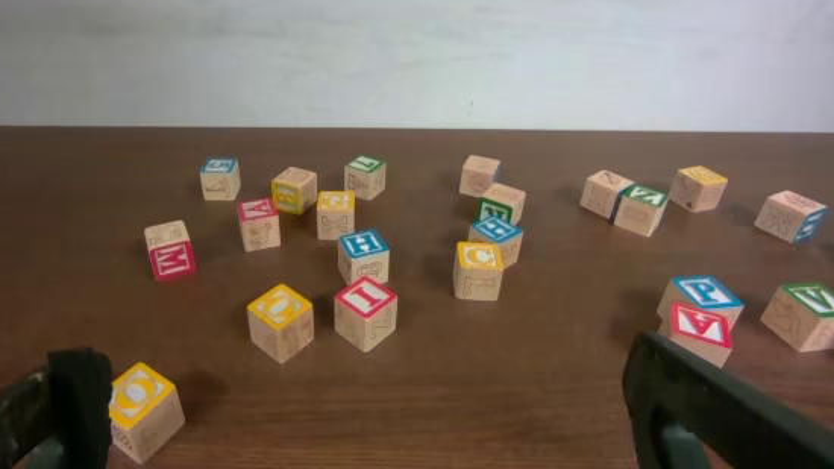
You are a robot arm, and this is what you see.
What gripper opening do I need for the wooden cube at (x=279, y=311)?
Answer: Close to 0.046 metres.
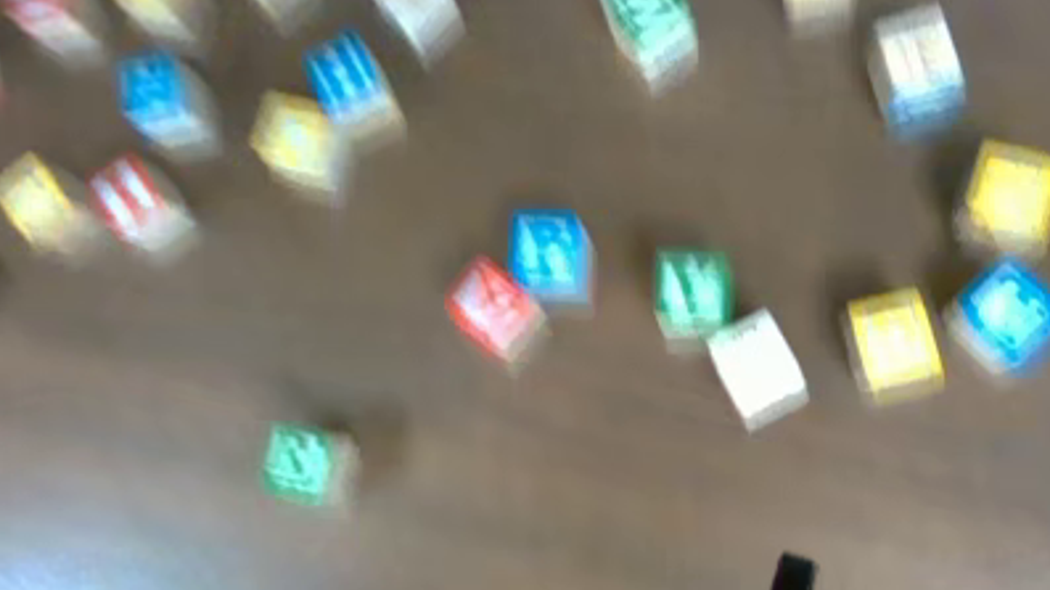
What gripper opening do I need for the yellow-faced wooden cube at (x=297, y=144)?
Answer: Close to 0.046 metres.
